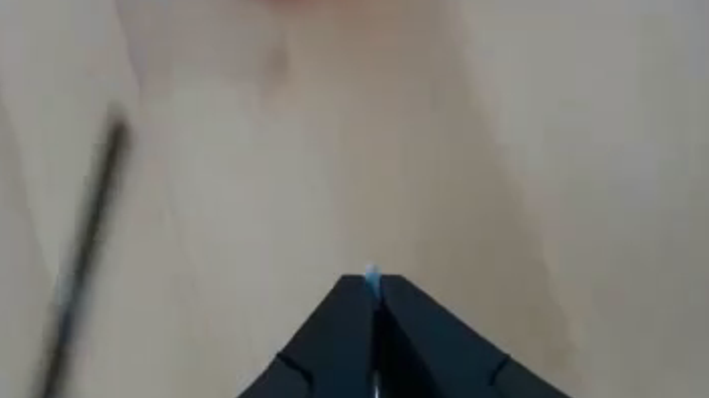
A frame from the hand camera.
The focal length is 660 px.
Out of the spot at pixel (705, 348) and the spot at pixel (79, 168), which is closer in? Answer: The spot at pixel (705, 348)
Out of the spot at pixel (332, 53) and the spot at pixel (358, 308), which is closer in? Answer: The spot at pixel (358, 308)
please estimate depth for the spot at pixel (550, 122) Answer: 0.164 meters
I want to know how far the spot at pixel (104, 354) is from the camera. Answer: 0.185 meters
Where along the depth axis is the spot at pixel (552, 106), counting from the camera? Answer: 0.164 meters
What distance is there between the spot at pixel (550, 122) and the spot at pixel (552, 106)? Answer: 0.004 meters
